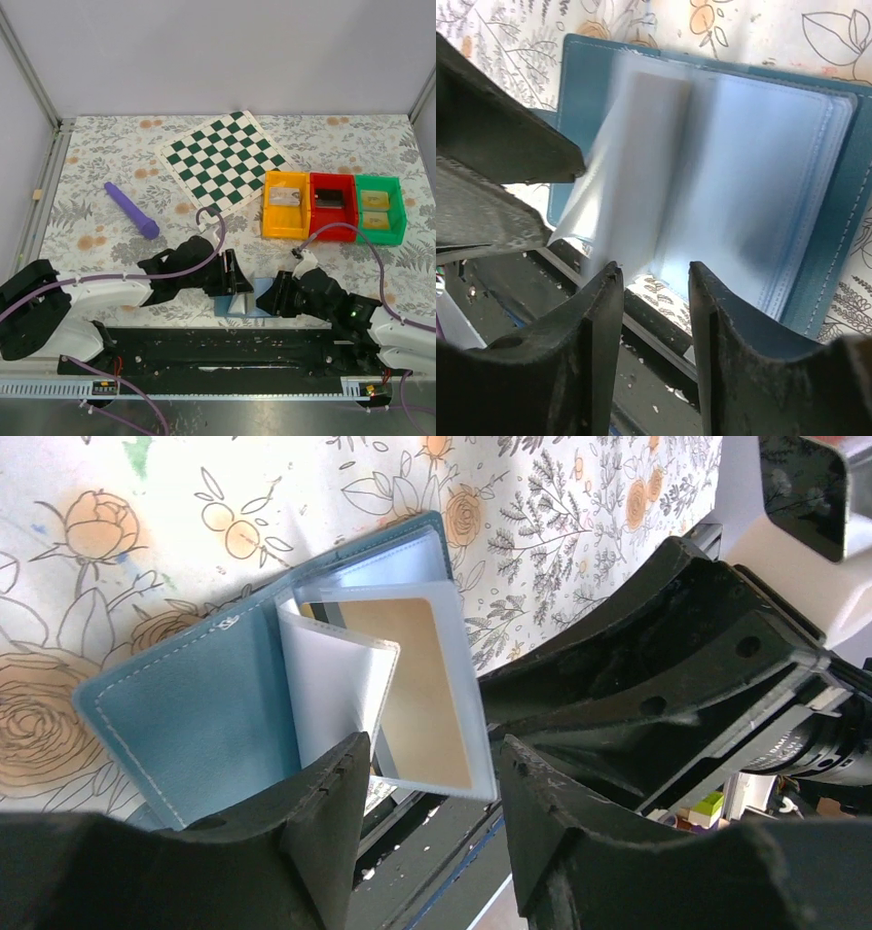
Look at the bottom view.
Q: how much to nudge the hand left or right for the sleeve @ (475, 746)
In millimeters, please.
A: 16 mm right
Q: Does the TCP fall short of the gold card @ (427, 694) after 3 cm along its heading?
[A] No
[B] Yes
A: [A] No
